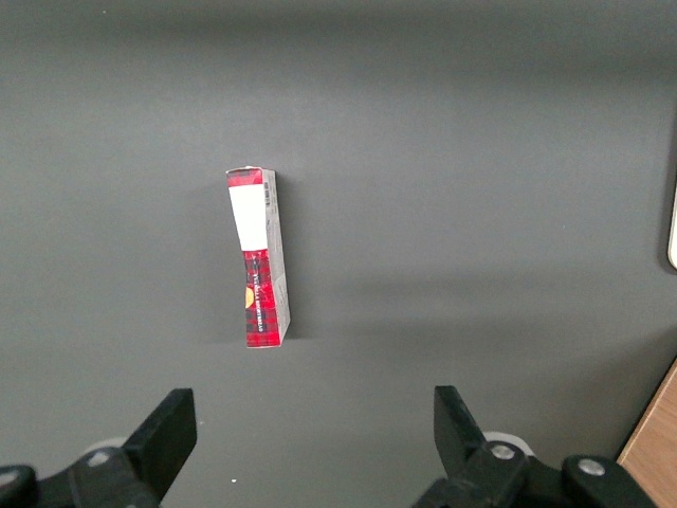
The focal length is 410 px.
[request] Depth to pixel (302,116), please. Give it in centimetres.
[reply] 49.6 centimetres
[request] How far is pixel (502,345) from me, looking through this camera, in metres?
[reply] 0.560 metres
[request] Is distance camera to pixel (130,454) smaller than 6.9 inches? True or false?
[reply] True
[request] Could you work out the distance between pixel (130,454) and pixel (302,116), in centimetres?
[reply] 45.2 centimetres
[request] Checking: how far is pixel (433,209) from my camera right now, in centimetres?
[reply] 52.0 centimetres
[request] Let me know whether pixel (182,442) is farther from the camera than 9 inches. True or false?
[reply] False
